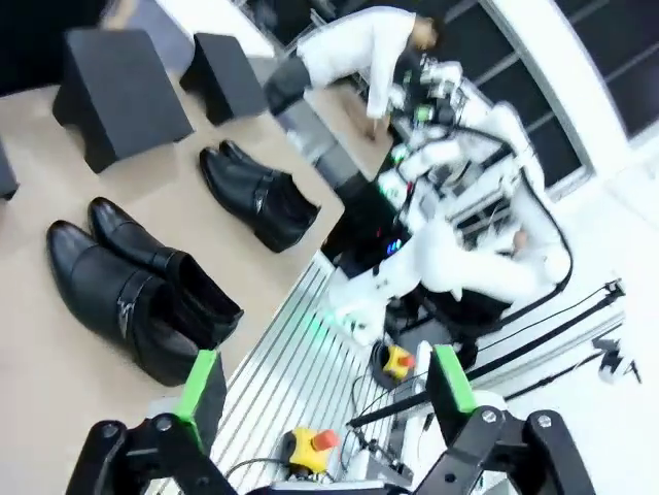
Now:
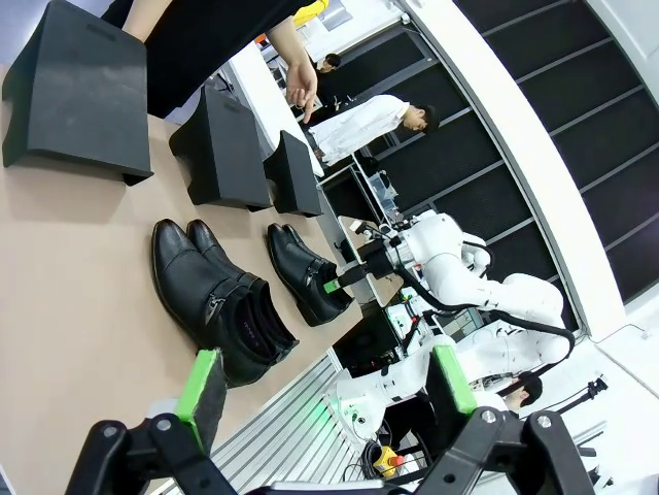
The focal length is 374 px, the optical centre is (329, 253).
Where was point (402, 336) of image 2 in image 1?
[398, 206]
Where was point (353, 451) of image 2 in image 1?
[359, 361]
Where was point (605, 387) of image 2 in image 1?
[622, 293]
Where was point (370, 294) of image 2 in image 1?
[351, 167]
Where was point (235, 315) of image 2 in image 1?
[149, 316]
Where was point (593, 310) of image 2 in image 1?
[595, 148]
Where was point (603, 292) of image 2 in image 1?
[604, 129]
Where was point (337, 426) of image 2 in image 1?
[336, 339]
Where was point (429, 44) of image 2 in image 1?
out of view
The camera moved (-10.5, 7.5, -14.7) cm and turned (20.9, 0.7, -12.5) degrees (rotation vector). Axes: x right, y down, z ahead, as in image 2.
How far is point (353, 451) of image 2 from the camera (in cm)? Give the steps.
Match in image 1: (359, 361)
Lens distortion: too large to triangulate
Depth by eye ≈ 102.8 cm
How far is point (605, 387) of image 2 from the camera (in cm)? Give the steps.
Match in image 1: (622, 293)
Lens distortion: too large to triangulate
Depth by eye ≈ 58.6 cm
